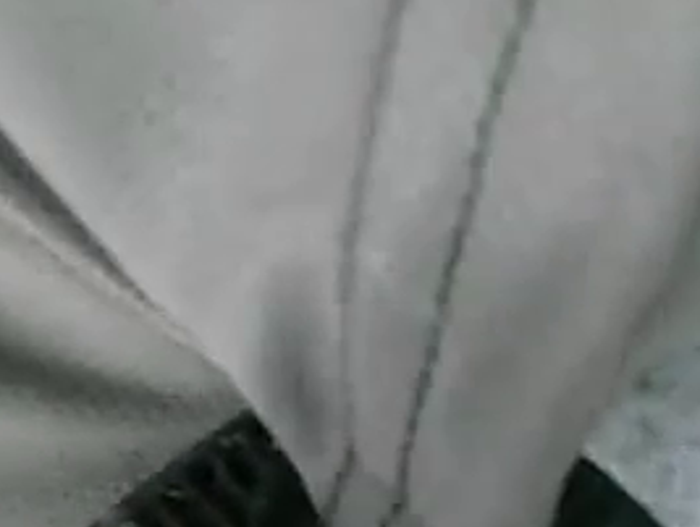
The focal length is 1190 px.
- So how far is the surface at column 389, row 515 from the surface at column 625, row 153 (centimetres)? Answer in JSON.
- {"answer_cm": 4.6}
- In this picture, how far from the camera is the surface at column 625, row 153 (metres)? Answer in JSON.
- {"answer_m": 0.089}
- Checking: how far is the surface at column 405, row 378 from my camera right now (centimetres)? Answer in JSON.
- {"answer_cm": 10.8}
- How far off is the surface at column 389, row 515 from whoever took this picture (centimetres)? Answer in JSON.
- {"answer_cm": 11.6}
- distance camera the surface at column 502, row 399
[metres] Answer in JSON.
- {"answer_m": 0.105}
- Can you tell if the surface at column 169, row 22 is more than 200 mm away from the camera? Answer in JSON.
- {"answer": false}
